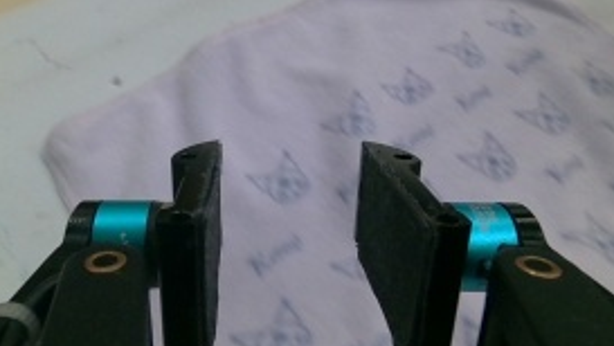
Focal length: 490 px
the surface at <232, 198> / the surface at <77, 149> distance (millimeters) = 83
range to the surface at <376, 97> (millimeters) = 284
closer to camera (the surface at <172, 320> vs the surface at <232, 198>) = surface at <172, 320>
distant one of the surface at <365, 25>, the surface at <70, 162> = surface at <365, 25>
lens-to-surface at <77, 149> distance (millimeters) = 233
depth of the surface at <43, 279> (millimeters) = 69
